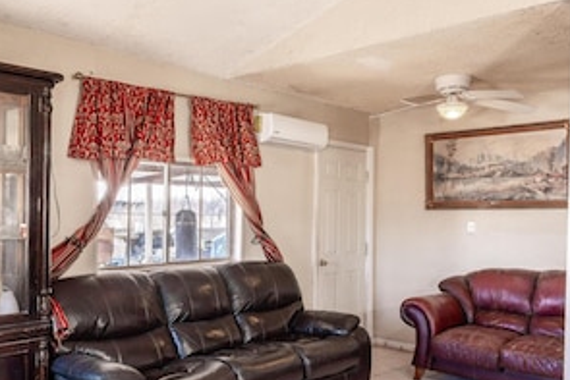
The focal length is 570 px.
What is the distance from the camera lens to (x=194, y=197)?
461cm

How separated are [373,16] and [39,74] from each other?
2117mm

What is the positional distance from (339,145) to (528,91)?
1799 mm

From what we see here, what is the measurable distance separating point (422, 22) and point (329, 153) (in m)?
2.35

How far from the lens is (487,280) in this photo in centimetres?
506

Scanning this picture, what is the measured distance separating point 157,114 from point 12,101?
3.98ft

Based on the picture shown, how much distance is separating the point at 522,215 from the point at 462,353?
60.6 inches

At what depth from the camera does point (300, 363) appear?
12.1 feet

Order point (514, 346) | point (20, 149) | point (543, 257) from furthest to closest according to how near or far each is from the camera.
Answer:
point (543, 257) > point (514, 346) > point (20, 149)

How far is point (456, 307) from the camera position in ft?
16.4

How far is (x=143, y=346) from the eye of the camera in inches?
141

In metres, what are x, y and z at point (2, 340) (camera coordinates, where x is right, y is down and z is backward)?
(-1.50, 0.80, -2.90)

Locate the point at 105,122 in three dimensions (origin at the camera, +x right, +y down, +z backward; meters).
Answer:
(-1.22, -0.45, -3.80)

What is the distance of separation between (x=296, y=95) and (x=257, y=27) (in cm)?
138

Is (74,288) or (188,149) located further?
(188,149)

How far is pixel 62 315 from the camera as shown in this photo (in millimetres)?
3259

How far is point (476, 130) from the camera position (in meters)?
5.54

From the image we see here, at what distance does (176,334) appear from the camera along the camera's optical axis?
3.80m

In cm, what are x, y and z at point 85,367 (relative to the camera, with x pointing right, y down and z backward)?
(-107, 95, -293)

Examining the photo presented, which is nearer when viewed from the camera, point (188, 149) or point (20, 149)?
point (20, 149)

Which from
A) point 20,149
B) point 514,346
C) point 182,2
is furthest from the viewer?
point 514,346

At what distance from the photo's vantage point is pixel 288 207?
17.5 ft
